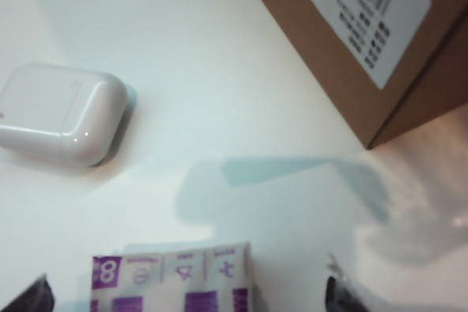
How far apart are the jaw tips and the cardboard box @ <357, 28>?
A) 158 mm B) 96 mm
B
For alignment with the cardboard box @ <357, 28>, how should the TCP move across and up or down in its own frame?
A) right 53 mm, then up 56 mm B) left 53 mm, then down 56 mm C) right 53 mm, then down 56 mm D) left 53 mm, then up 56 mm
A
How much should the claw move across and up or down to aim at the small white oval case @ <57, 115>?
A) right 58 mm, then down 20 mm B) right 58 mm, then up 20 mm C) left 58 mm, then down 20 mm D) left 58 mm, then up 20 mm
D
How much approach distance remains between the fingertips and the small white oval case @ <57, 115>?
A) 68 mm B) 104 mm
A
